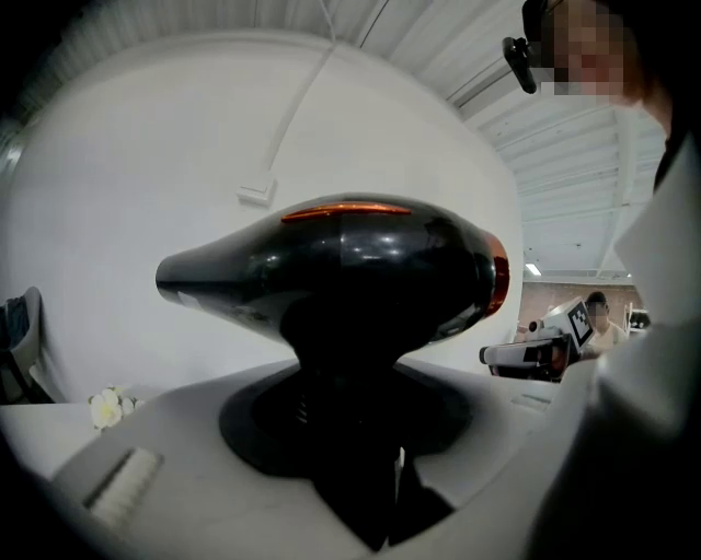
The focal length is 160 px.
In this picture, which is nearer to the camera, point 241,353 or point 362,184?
point 241,353

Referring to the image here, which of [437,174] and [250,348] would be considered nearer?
[250,348]

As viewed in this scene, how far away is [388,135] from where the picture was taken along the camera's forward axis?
53.3 centimetres

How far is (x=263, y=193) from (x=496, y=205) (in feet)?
4.24

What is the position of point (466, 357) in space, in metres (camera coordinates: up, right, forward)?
(-0.325, 0.474, 0.562)

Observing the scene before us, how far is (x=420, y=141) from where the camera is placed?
0.59 m

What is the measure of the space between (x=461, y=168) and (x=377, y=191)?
612mm

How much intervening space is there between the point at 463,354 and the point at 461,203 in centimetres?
68.8

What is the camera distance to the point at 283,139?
0.40m

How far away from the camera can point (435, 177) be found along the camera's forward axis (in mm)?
615

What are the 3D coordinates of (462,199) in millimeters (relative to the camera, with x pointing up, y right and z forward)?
(391, 553, 680)

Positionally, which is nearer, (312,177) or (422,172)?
(312,177)

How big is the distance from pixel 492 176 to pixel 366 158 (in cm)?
99.9

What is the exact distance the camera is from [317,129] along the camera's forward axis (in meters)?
0.43

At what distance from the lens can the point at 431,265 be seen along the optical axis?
6.2 cm

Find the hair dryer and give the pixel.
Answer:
(340, 263)

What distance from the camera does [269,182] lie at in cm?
36.1

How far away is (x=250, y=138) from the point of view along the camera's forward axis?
1.181 feet
